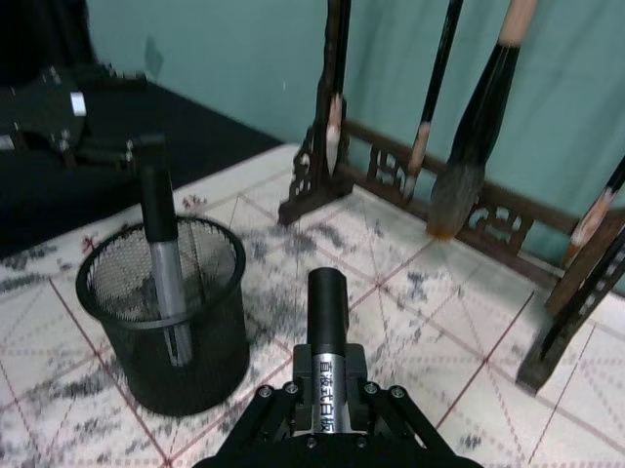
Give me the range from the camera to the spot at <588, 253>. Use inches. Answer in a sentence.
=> From the lens, the spot at <588, 253> is about 9 inches away.
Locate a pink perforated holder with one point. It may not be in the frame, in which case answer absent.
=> absent
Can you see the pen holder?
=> Yep
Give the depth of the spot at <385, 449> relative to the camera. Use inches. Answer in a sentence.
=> Measured from the camera, the spot at <385, 449> is 4 inches away.
